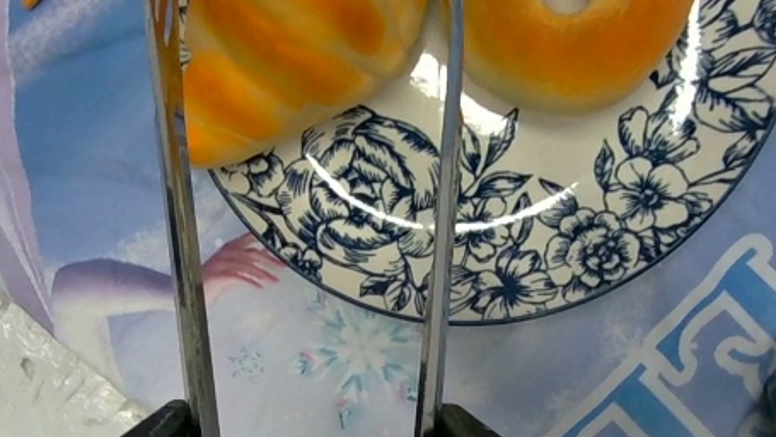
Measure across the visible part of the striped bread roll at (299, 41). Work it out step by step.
Real size ≈ 7.7 cm
Opposite edges: (185, 41), (415, 41)
Size in the image = 415 - 185 = 230 px
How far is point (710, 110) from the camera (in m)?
0.234
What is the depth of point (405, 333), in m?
0.278
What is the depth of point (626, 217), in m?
0.245
